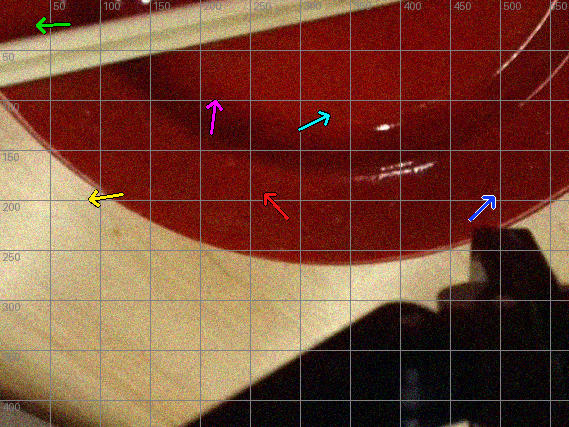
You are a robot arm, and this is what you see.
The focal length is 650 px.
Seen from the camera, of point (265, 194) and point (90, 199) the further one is point (90, 199).
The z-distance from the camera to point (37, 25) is 223 millimetres.
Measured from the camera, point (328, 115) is 236 millimetres away.
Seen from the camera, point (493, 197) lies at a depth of 222 millimetres.
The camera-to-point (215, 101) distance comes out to 237 millimetres.
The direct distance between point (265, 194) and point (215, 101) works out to 38 millimetres.
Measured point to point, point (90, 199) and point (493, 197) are 159 millimetres apart.
